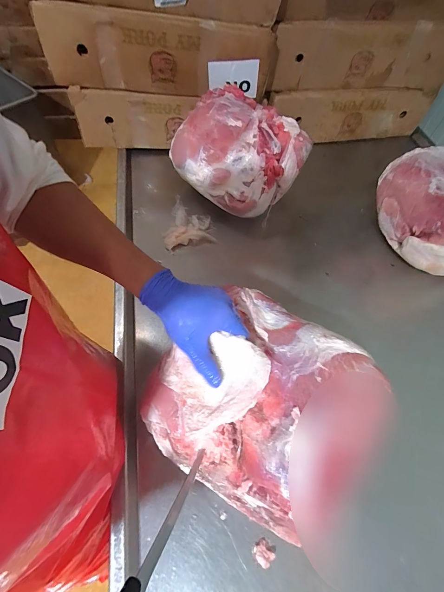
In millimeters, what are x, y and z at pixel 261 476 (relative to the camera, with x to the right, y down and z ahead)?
(47, 215, 345)

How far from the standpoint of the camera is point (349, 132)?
3.399 feet

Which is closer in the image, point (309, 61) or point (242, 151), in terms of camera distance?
point (242, 151)

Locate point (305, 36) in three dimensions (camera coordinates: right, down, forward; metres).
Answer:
(0.221, -0.685, 0.765)

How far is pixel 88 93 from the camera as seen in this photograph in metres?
0.809

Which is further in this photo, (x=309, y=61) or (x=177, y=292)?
(x=309, y=61)

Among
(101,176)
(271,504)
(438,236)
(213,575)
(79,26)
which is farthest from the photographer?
(101,176)

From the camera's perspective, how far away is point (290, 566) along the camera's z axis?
0.459 metres

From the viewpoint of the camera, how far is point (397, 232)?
698mm

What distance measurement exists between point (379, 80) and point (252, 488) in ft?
3.804

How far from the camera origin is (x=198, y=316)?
36.1cm

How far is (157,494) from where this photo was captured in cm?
49.5

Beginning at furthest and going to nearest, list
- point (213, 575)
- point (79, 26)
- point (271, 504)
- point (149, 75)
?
point (149, 75), point (79, 26), point (213, 575), point (271, 504)

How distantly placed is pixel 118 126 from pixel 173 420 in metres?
0.895

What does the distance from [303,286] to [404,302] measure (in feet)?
0.834

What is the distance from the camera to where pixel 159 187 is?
1.028 meters

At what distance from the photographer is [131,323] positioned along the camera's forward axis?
25.78 inches

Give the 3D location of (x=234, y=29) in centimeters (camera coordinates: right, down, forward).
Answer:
(3.0, -65.4, 71.0)

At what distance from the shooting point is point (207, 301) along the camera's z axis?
36.7 centimetres

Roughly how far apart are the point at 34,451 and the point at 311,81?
1106mm

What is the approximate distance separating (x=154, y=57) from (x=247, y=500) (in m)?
0.978

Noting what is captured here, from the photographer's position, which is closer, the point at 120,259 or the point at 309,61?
the point at 120,259

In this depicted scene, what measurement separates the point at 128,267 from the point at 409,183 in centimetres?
66.0
